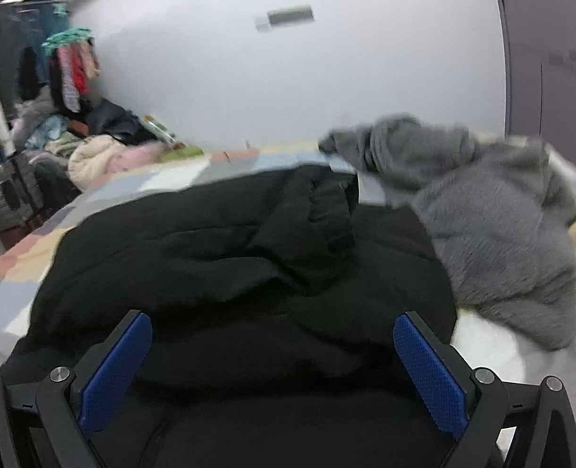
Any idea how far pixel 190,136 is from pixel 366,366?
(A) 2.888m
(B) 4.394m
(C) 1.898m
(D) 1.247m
(C)
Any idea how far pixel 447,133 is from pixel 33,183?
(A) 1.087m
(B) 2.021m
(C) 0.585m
(B)
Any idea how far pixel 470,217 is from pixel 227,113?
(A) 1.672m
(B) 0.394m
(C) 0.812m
(A)
